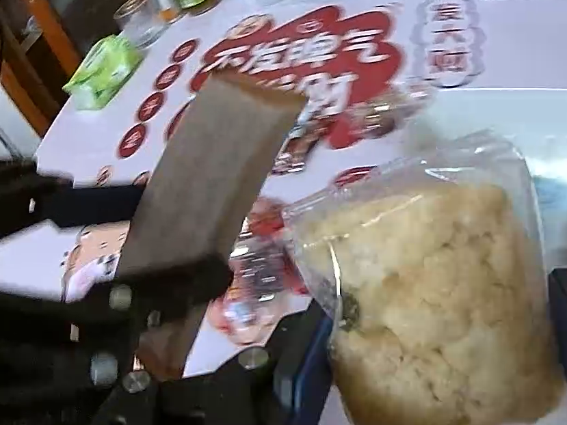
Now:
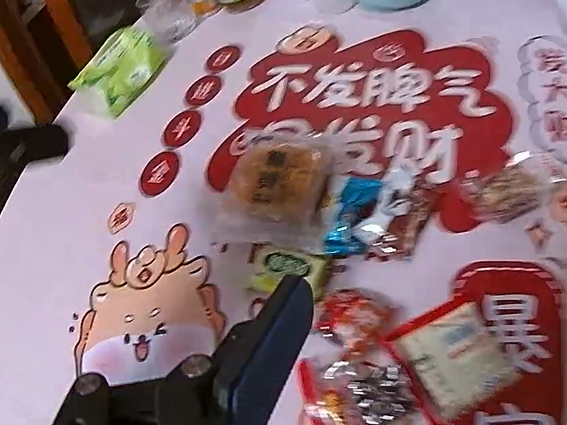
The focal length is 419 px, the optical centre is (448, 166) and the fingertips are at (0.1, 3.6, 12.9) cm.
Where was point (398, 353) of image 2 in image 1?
[277, 236]
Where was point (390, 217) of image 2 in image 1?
[286, 141]
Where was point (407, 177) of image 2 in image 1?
[307, 113]
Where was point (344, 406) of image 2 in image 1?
[237, 279]
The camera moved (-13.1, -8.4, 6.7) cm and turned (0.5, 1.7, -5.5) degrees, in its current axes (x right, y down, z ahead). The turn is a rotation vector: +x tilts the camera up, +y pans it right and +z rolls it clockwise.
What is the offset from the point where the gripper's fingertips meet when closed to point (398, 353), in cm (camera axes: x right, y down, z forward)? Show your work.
Match in image 1: (277, 236)
Lens distortion: too large to triangulate
Depth by eye: about 27.9 cm
Right of the camera: about -3.6 cm
Down from the camera: about 13.5 cm
Offset = (right, down, depth) - fingertips = (-3.6, 13.5, 27.9) - (0.1, 3.6, 12.9) = (-3.7, 9.9, 15.0) cm
If I closed now, would that point be between the fingertips? no
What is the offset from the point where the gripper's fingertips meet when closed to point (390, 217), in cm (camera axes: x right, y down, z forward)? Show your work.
Match in image 1: (286, 141)
Lens distortion: too large to triangulate
Depth by eye: about 34.7 cm
Right of the camera = (x - centre x) * depth / focal length = (390 - 448) * 34.7 / 419 = -4.8 cm
Down from the camera = (y - centre y) * depth / focal length = (217 - 166) * 34.7 / 419 = 4.2 cm
Offset = (right, down, depth) - fingertips = (-4.8, 4.2, 34.7) - (0.1, 3.6, 12.9) = (-4.9, 0.6, 21.8) cm
If I closed now, would that point be between the fingertips? no
